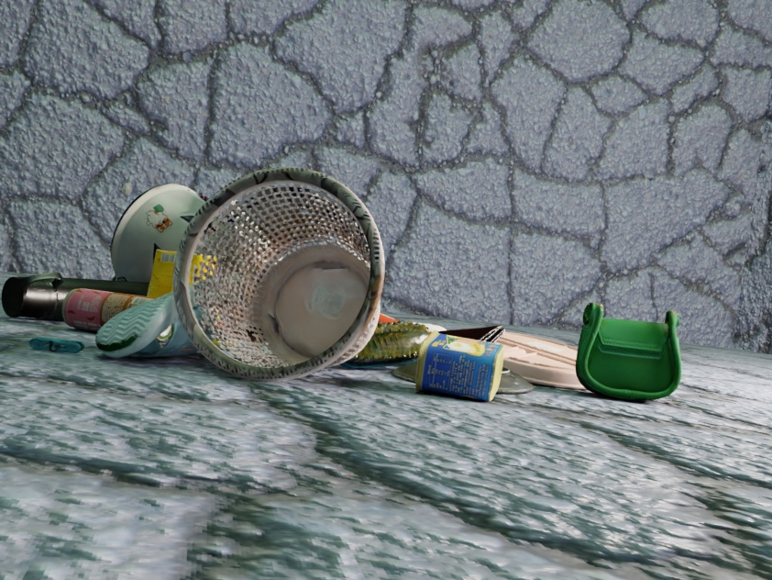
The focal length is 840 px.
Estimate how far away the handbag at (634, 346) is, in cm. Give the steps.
Edges: (576, 360), (681, 360)
Real size ≈ 13.4 cm
Size in the image = 681 − 576 = 105 px
Distance from the camera = focal length × real size ÷ size in the image = 840 × 13.4 ÷ 105 = 107.2 cm
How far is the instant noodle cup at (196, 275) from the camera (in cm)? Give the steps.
Edges: (151, 272), (213, 272)
Real size ≈ 9.3 cm
Size in the image = 213 − 151 = 62 px
Distance from the camera = focal length × real size ÷ size in the image = 840 × 9.3 ÷ 62 = 126.0 cm
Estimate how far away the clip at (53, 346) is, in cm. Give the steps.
Edges: (28, 342), (84, 348)
Real size ≈ 6.0 cm
Size in the image = √((84 − 28)² + (348 − 342)²) = 56 px
Distance from the camera = focal length × real size ÷ size in the image = 840 × 6.0 ÷ 56 = 90.0 cm
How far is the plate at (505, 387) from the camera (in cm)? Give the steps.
Edges: (391, 371), (531, 384)
Real size ≈ 17.6 cm
Size in the image = √((531 − 391)² + (384 − 371)²) = 141 px
Distance from the camera = focal length × real size ÷ size in the image = 840 × 17.6 ÷ 141 = 104.9 cm
